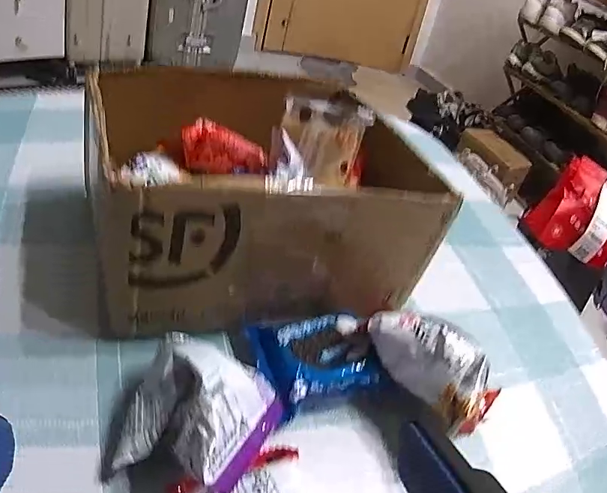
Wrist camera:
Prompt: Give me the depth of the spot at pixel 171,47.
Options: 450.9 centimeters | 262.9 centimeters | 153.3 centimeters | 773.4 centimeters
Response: 153.3 centimeters

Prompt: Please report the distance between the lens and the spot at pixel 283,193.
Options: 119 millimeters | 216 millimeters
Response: 216 millimeters

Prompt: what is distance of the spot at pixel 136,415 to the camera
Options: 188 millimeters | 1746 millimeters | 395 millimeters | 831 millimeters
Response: 188 millimeters

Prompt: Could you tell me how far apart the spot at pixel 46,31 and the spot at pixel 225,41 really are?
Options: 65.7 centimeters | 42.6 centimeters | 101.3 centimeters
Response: 65.7 centimeters

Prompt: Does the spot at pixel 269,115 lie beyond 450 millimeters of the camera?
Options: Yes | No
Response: No

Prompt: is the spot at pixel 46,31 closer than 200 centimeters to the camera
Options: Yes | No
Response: Yes

